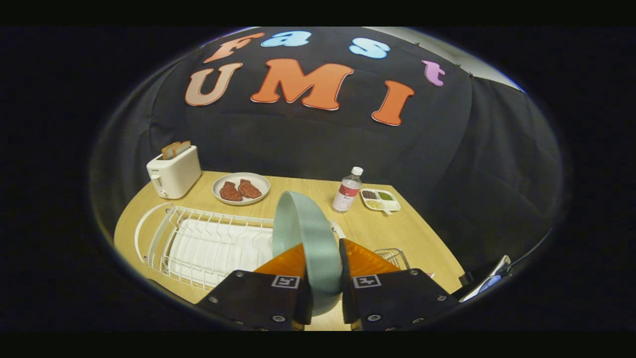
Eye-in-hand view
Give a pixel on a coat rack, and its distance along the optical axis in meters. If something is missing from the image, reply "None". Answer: None
Camera-to-point [369, 217] range in meters? Leave out the unit. Answer: 0.520
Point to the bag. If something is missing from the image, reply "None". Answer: None
Where in the image can you see a dish rack? If something is missing from the image, reply "None". Answer: [199, 243]
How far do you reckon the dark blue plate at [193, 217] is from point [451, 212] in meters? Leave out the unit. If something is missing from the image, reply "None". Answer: None
